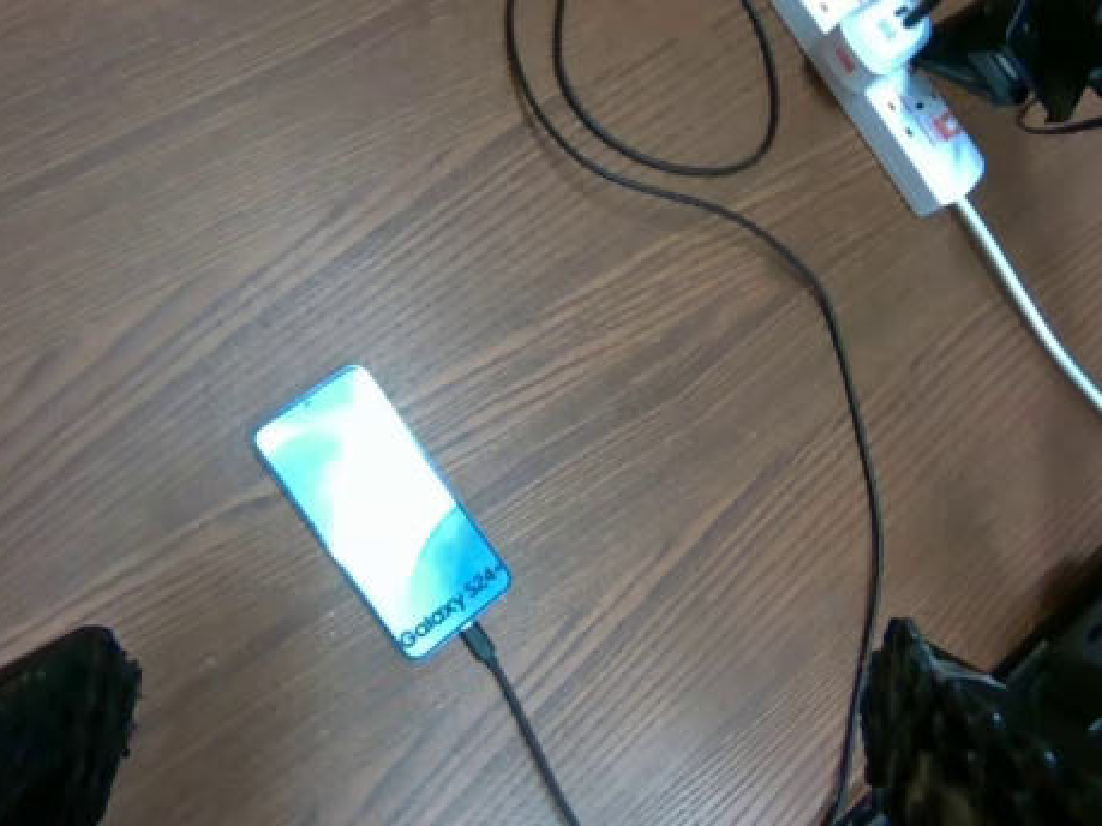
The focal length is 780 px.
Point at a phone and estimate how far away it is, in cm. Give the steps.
Pixel: (339, 450)
Edges: (303, 399), (465, 626)
Span in the image = √((465 − 303)² + (626 − 399)²) = 279 px
Physical span ≈ 15.8 cm
Distance = focal length × physical span ÷ span in the image = 780 × 15.8 ÷ 279 = 44.2 cm
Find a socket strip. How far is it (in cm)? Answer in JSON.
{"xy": [903, 118], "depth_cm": 55.9}
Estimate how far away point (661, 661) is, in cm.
47.6
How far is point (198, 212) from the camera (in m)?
0.452
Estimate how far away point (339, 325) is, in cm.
46.1
